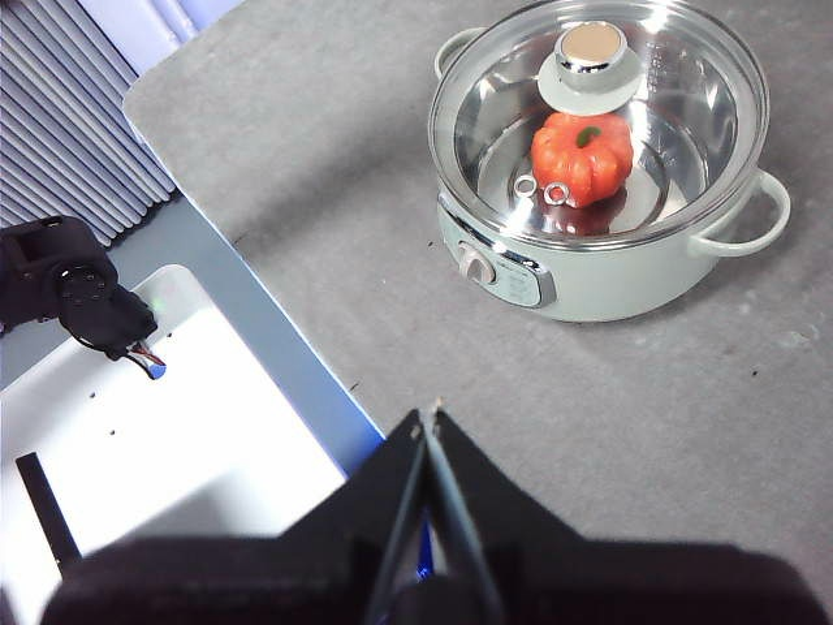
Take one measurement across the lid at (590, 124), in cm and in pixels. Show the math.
Real size ≈ 23.9 cm
Edge pixels: (430, 124), (767, 124)
Size in pixels = 767 - 430 = 337 px
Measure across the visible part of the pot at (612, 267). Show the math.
Real size ≈ 23.0 cm
Edge pixels: (437, 189), (768, 122)
Size in pixels = √((768 - 437)² + (189 - 122)²) = 338 px
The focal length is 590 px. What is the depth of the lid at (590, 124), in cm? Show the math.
Distance = focal length · real size / size in pixels = 590 · 23.9 / 337 = 41.8 cm
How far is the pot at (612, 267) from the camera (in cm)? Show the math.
Distance = focal length · real size / size in pixels = 590 · 23.0 / 338 = 40.1 cm
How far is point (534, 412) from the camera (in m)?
0.483
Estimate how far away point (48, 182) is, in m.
1.451
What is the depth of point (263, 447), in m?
0.517
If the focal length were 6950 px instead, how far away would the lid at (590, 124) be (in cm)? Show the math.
Distance = focal length · real size / size in pixels = 6950 · 23.9 / 337 = 492.9 cm
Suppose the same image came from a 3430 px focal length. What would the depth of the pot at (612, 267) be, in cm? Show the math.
Distance = focal length · real size / size in pixels = 3430 · 23.0 / 338 = 233.4 cm
